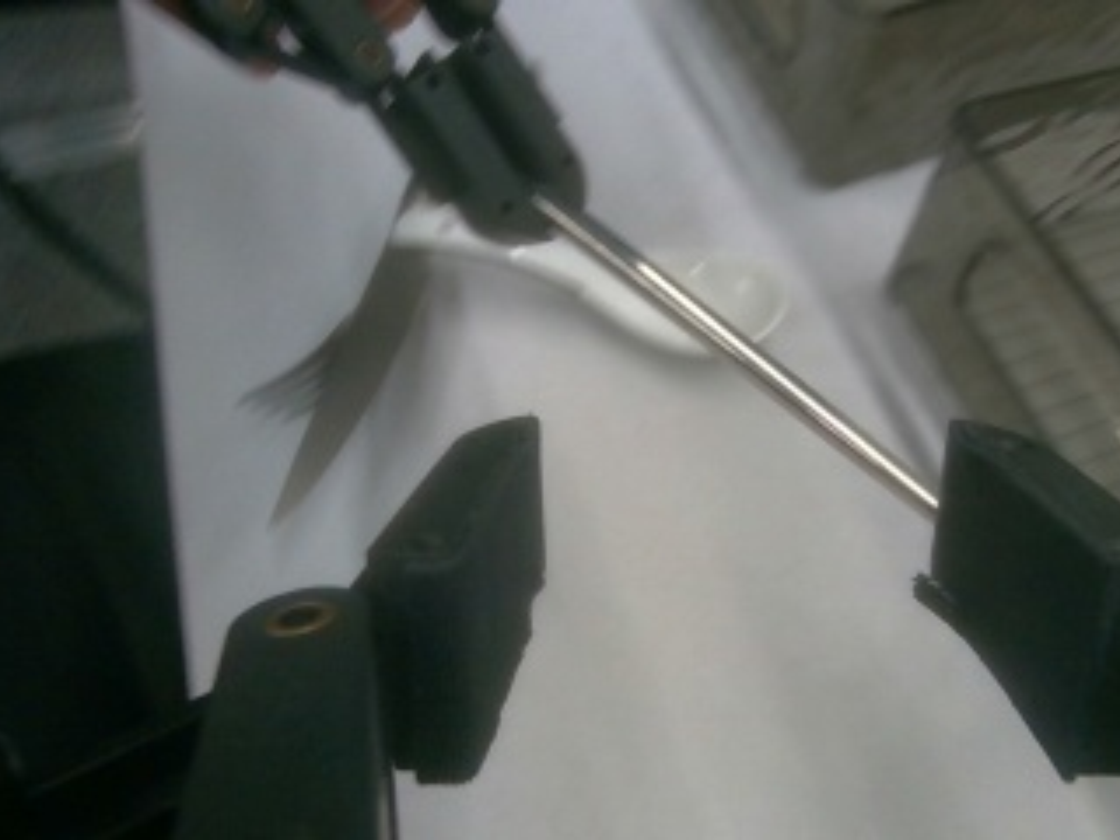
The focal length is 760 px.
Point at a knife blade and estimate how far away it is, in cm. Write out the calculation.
Position in the image: (365, 351)
Edge pixels: (276, 522), (418, 248)
Apparent span = sqrt((418 - 276)**2 + (522 - 248)**2) = 309 px
Real span ~ 10.1 cm
Distance from the camera = focal length * real span / apparent span = 760 * 10.1 / 309 = 24.8 cm
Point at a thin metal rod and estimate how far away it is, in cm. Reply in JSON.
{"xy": [596, 239], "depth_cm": 16.1}
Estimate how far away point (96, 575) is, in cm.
25.3
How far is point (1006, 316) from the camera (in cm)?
21.5
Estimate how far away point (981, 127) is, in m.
0.221
